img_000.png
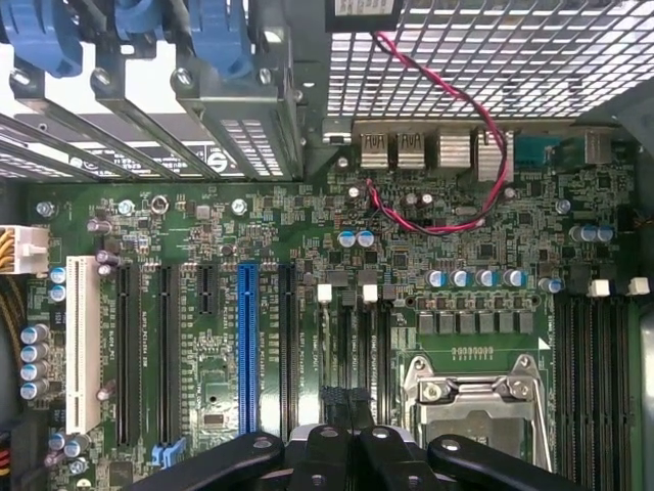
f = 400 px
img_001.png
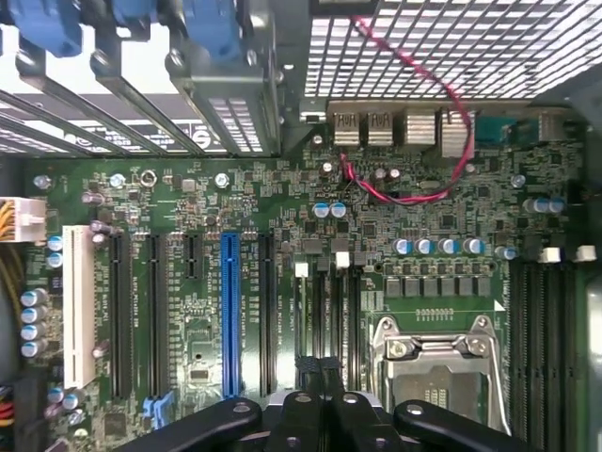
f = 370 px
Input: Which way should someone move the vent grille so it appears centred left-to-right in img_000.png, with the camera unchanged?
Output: Left
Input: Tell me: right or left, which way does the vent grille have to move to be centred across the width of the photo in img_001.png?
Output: Left
